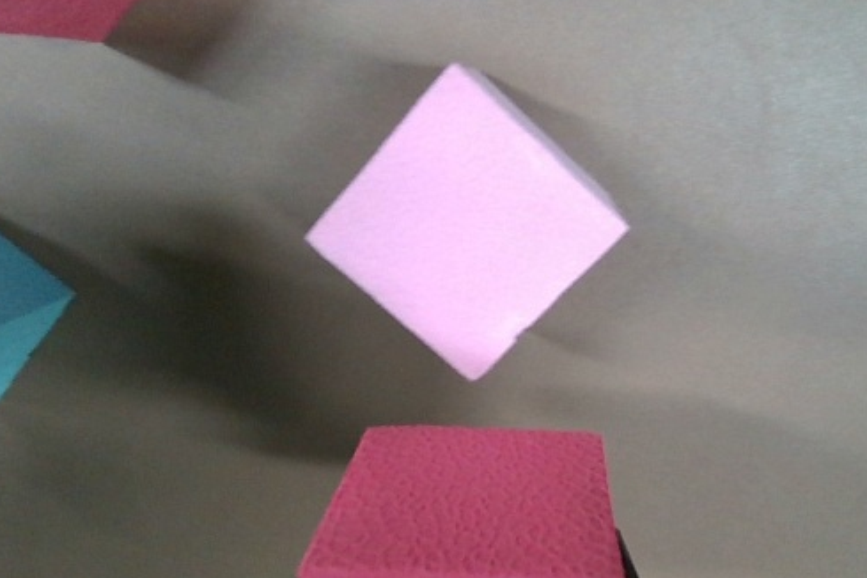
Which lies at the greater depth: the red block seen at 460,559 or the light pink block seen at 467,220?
The light pink block
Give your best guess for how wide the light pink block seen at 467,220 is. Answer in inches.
2.3 inches
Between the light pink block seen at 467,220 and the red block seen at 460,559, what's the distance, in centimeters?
8.4 centimeters
